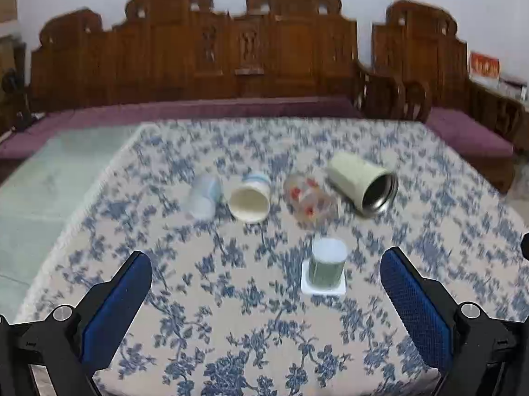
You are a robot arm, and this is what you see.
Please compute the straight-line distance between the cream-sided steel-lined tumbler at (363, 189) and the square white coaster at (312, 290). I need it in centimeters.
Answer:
Roughly 19.5 centimeters
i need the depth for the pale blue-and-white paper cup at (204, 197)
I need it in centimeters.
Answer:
Roughly 47.8 centimeters
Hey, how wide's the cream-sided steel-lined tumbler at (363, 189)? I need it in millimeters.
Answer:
Roughly 80 millimeters
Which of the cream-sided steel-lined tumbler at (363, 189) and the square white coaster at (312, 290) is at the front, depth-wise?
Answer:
The square white coaster
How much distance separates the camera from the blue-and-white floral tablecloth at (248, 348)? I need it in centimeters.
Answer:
Roughly 29.0 centimeters
